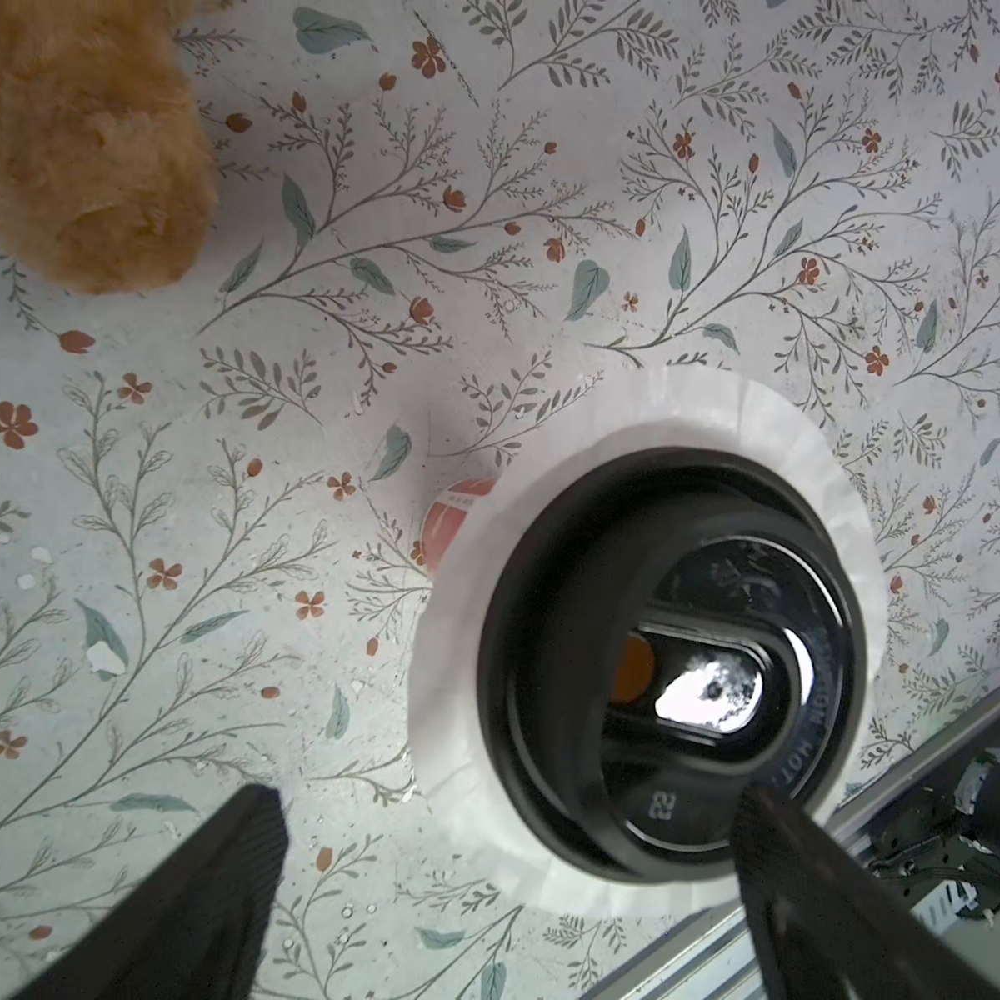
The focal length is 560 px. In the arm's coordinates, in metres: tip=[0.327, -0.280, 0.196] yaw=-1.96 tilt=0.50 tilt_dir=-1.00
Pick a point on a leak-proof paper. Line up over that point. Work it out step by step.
Leak-proof paper: pixel (453, 692)
Spot straight below the gripper: (493, 754)
Gap right in the picture ≈ -0.007 m
Gap up in the picture ≈ 0.012 m
Picture right, in the arm's axes = (cos(yaw), sin(yaw)) = (cos(-1.96), sin(-1.96)) = (-0.379, -0.925)
Picture up, in the arm's axes = (-sin(yaw), cos(yaw)) = (0.925, -0.379)
Move = gap right × picture right + gap up × picture up = -0.007 × (-0.379, -0.925) + 0.012 × (0.925, -0.379) = (0.014, 0.002) m
New position = tip + move = (0.327, -0.280) + (0.014, 0.002) = (0.341, -0.278) m
Length of the move = √(0.014² + 0.002²) = 0.014 m
Lined up before the move (within 0.02 m)? 0.014 < 0.02, so yes
